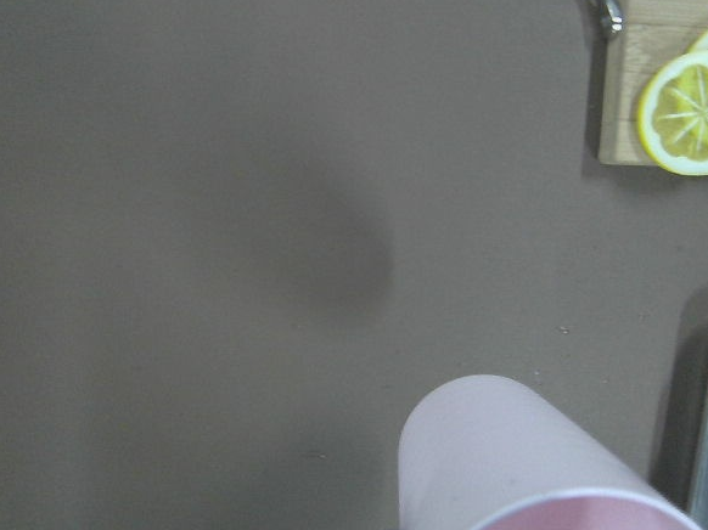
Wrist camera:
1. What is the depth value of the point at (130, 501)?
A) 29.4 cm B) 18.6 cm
A
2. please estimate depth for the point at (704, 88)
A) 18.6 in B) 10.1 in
B
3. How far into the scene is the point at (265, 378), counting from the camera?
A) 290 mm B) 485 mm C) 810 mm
A
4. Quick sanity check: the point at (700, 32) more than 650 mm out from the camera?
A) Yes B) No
B
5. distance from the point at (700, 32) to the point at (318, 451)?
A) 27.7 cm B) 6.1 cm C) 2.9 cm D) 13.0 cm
A
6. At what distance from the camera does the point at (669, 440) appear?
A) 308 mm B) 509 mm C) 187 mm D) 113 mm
A
